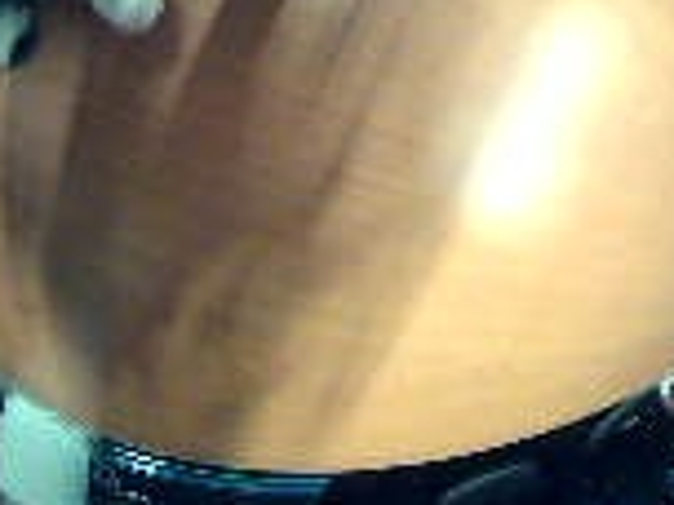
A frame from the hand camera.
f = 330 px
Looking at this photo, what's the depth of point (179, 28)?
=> 0.101 meters
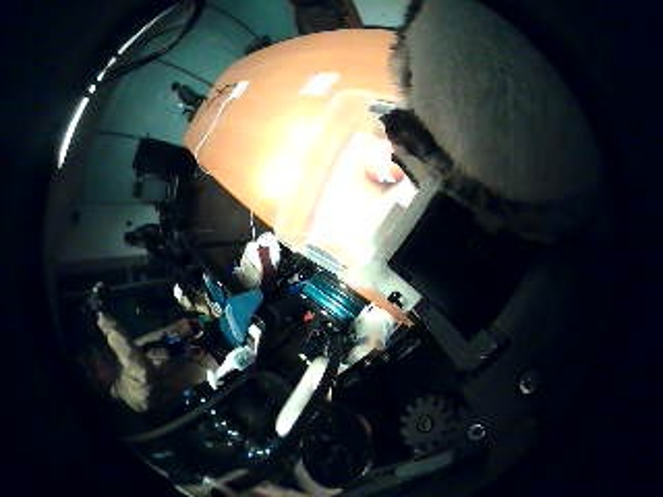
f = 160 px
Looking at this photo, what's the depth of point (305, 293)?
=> 0.617 meters
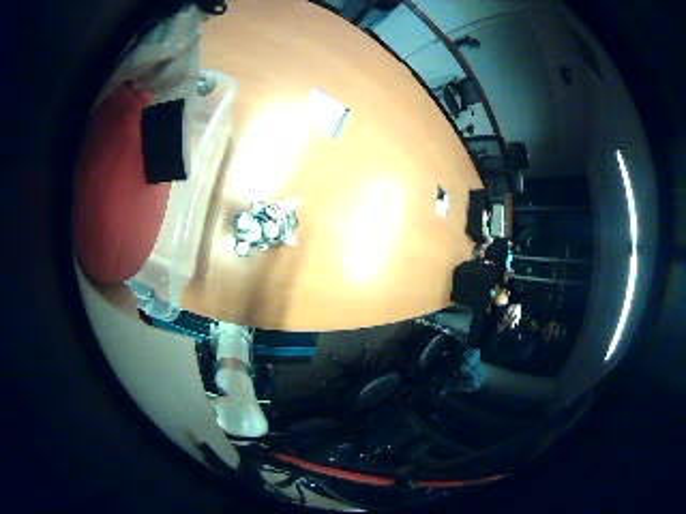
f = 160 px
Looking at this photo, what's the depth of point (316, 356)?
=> 1.244 meters
